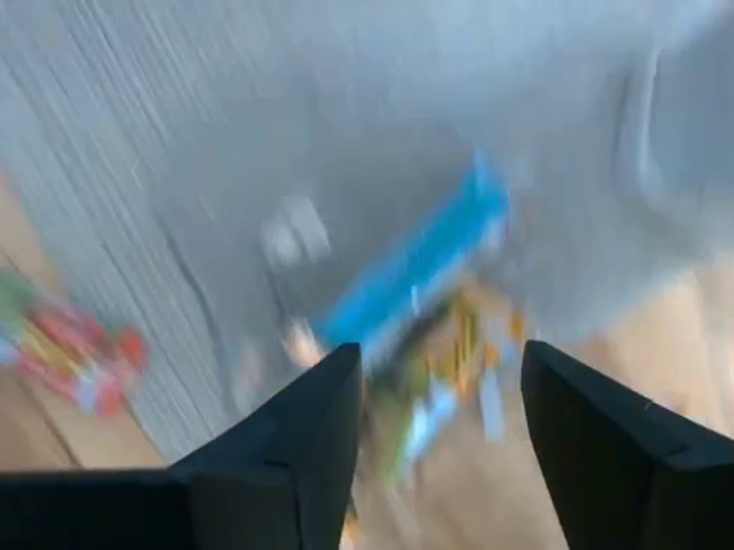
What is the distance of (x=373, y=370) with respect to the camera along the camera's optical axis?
23.2 centimetres

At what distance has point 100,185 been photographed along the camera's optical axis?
24.4 centimetres

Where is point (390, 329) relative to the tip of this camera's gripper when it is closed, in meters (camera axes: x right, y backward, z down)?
(-0.006, -0.115, 0.006)

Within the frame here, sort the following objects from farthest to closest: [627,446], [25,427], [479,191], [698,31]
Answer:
[698,31]
[25,427]
[479,191]
[627,446]

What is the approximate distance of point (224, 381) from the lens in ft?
0.805

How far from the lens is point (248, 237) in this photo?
24.7 centimetres

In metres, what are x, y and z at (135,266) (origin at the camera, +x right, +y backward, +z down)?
(-0.111, -0.244, -0.004)

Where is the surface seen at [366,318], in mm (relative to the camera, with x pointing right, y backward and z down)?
(0, -219, 19)

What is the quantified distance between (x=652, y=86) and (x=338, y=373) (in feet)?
0.769

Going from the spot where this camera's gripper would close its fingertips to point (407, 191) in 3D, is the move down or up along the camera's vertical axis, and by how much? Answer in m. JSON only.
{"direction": "up", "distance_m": 0.061}

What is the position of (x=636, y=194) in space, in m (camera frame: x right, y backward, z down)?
(0.136, -0.241, -0.040)

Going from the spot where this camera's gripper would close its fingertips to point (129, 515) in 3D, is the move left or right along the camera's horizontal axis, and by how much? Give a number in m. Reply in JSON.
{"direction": "left", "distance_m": 0.035}

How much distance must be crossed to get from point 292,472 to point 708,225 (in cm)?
23.5

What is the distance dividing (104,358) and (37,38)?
0.510 feet

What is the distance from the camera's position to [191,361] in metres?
0.245

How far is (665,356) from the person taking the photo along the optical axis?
0.257 metres

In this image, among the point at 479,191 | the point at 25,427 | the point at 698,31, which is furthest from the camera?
the point at 698,31

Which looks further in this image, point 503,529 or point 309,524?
point 503,529

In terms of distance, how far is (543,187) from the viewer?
25.5 cm

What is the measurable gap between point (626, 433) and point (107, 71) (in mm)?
270

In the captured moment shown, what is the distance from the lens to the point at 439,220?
218 mm

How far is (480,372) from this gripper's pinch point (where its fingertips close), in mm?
134

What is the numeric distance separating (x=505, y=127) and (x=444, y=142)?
3.4 cm

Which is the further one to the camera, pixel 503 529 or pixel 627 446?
pixel 503 529

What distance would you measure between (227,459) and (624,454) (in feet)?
0.165

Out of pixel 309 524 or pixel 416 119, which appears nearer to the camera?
pixel 309 524

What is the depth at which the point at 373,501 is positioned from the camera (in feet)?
0.795
